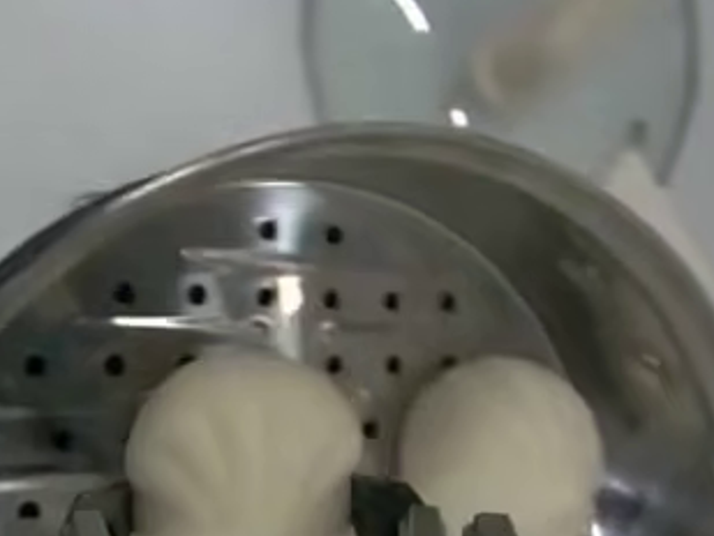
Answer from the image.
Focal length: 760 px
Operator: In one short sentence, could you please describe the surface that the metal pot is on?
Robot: The pot is on a plain, light grey or white surface.
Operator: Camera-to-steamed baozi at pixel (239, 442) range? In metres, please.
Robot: Looks like 0.215 m.
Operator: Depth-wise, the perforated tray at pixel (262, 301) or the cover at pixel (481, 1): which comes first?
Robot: The closer one is the perforated tray.
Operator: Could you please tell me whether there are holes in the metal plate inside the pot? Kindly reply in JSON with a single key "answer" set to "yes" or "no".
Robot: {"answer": "yes"}
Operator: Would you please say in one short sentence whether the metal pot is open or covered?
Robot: The metal pot is open.
